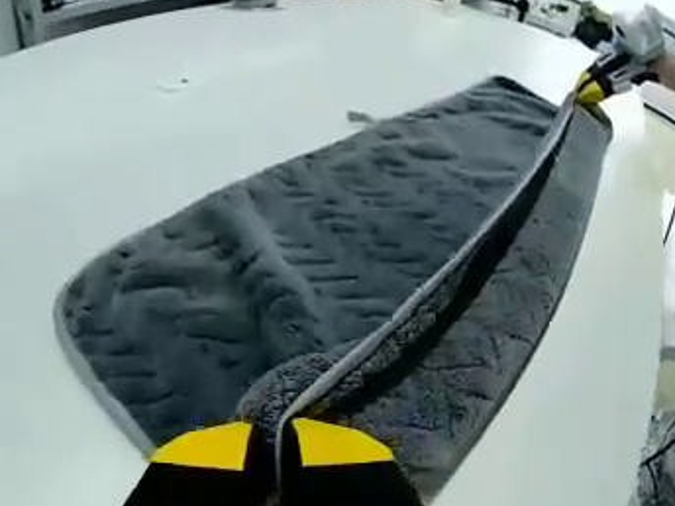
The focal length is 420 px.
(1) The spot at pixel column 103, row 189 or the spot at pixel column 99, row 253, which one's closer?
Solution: The spot at pixel column 99, row 253.
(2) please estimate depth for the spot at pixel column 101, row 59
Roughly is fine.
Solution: 58 centimeters.
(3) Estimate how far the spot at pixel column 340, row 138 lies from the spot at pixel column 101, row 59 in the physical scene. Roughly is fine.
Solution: 51 centimeters.
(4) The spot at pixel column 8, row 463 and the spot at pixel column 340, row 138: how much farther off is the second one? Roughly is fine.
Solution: 27 centimeters.
